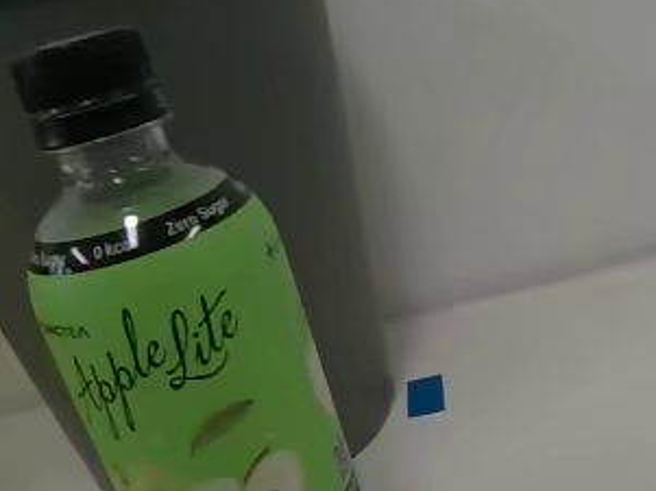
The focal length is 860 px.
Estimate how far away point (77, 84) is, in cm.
18.6
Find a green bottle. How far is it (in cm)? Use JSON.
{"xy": [179, 326], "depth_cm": 19.3}
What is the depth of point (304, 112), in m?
0.34
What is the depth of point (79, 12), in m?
0.27
